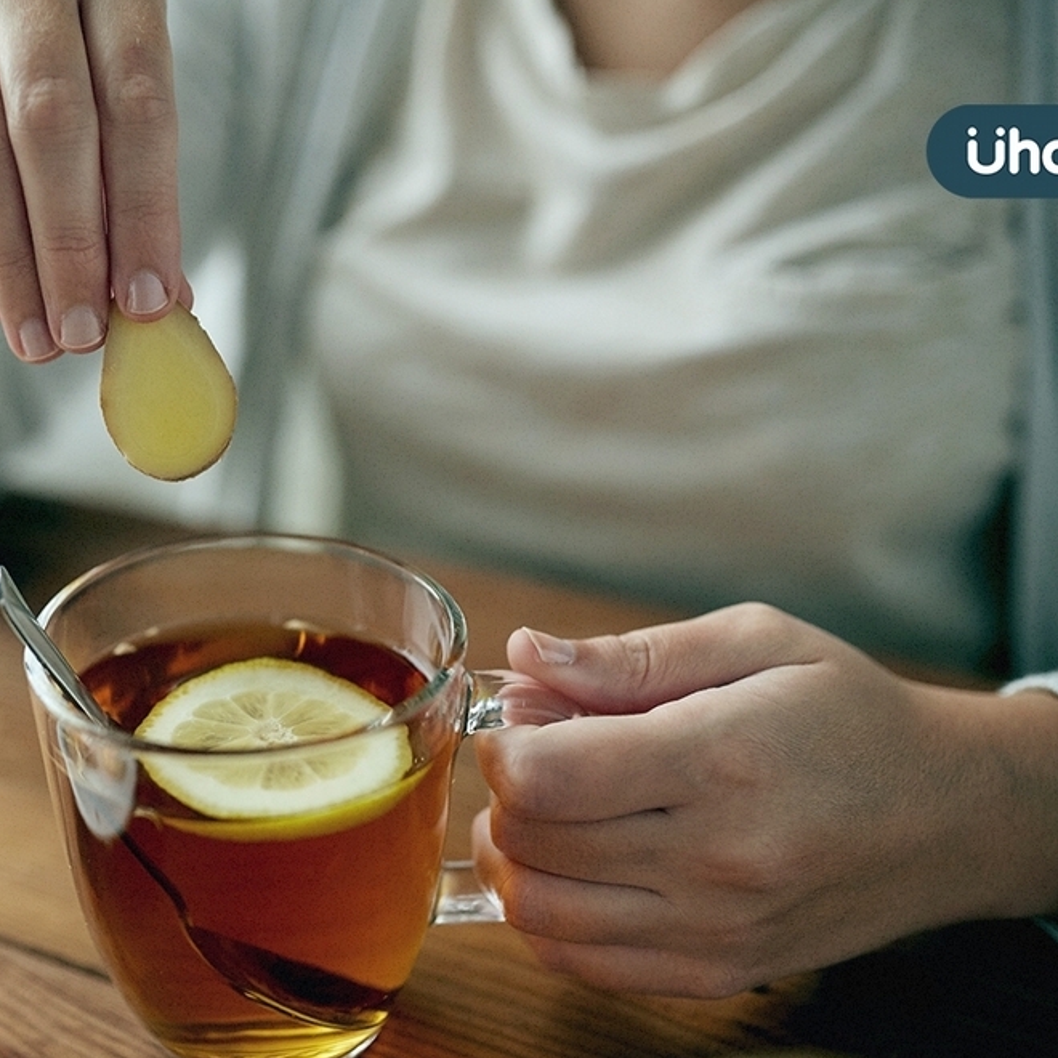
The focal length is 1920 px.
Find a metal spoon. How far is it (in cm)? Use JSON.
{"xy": [212, 944], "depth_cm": 39.4}
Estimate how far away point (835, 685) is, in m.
0.43
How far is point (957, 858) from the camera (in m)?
0.44
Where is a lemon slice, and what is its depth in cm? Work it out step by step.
Location: (274, 726)
Endpoints: (137, 730), (407, 767)
Span in the image = √((407 − 137)² + (767 − 730)²) = 273 px
Actual span ≈ 5.5 cm
Depth = focal length × actual span ÷ span in the image = 1920 × 5.5 ÷ 273 = 38.7 cm
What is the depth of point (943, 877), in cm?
44.1
